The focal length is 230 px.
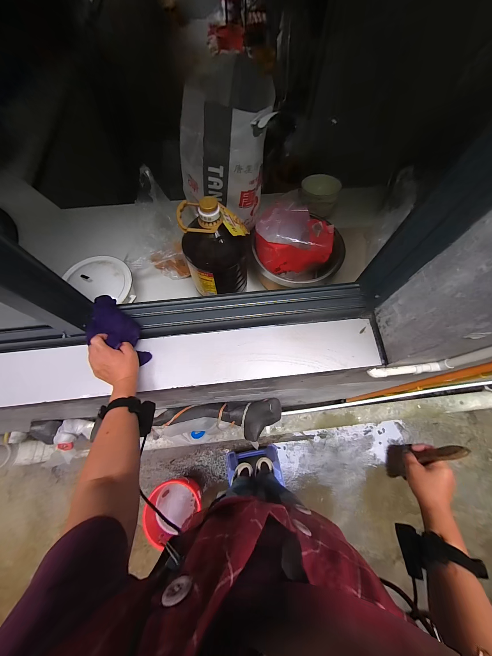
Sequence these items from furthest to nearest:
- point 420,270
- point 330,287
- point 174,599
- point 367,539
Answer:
point 367,539
point 330,287
point 420,270
point 174,599

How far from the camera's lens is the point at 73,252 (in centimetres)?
122.0

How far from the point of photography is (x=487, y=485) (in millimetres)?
1612

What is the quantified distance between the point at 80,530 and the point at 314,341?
1.706 ft

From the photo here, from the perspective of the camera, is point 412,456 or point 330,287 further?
point 330,287

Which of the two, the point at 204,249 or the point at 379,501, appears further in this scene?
the point at 379,501

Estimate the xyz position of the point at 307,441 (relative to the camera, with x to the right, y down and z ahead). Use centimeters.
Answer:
(42.4, 78.2, 157.0)

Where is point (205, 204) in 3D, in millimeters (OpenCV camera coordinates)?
(-88, -265, 490)

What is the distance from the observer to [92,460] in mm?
359

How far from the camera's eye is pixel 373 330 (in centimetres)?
59.7

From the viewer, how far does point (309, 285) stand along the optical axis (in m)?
0.64

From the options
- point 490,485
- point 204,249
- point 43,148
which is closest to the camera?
point 204,249

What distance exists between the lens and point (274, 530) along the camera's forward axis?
0.27m

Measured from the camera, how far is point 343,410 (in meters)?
1.48

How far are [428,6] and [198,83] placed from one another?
2.484ft

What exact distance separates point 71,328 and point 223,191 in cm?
49.7

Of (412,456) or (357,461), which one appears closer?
(412,456)

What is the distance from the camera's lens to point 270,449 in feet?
4.66

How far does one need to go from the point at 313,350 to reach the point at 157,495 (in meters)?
1.27

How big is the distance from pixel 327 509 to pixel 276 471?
61.6 centimetres

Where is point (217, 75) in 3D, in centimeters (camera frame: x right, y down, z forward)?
(-6.3, -55.8, 50.2)

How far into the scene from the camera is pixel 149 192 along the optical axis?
692mm

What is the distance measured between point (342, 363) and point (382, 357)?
0.11 metres
